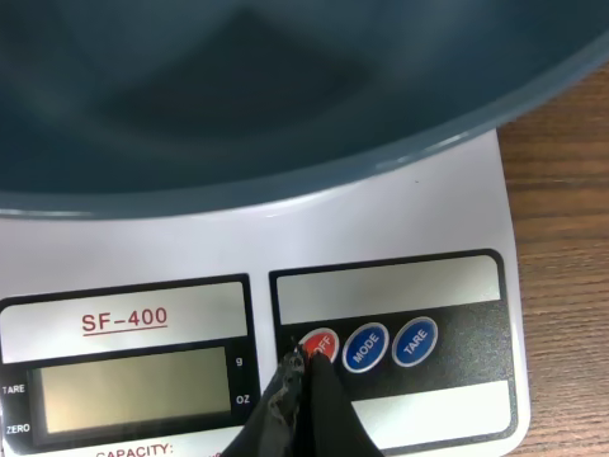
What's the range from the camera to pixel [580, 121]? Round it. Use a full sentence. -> Pixel [580, 121] lies at roughly 6 in from the camera.
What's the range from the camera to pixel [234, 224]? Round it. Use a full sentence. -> Pixel [234, 224] lies at roughly 5 in from the camera.
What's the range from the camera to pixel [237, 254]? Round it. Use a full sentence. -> Pixel [237, 254] lies at roughly 5 in from the camera.
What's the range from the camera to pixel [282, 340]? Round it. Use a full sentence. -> Pixel [282, 340] lies at roughly 5 in from the camera.
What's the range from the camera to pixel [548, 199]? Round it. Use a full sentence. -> Pixel [548, 199] lies at roughly 6 in from the camera.
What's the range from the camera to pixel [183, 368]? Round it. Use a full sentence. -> Pixel [183, 368] lies at roughly 4 in from the camera.
